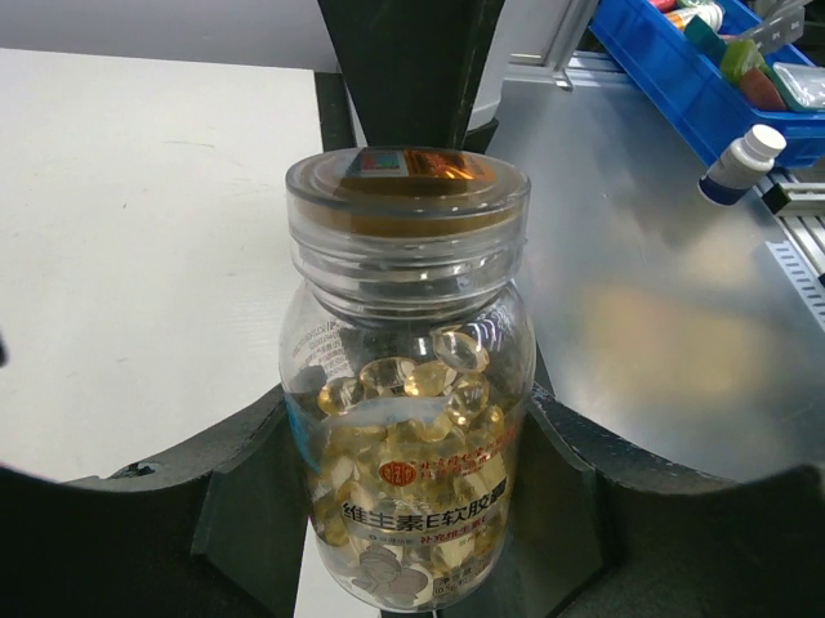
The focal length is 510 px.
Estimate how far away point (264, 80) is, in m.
0.56
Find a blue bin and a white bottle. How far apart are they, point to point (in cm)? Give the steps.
Blue bin: at (705, 108), depth ≈ 62.0 cm
White bottle: at (745, 160), depth ≈ 56.3 cm
Difference across the image ≈ 8.2 cm
Depth difference = 62.0 - 56.3 = 5.7 cm
Straight-line distance = √(difference across the image² + depth difference²) = √(8.2² + 5.7²) = 10.0 cm
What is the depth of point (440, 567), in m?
0.11
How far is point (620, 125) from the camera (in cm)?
66.1
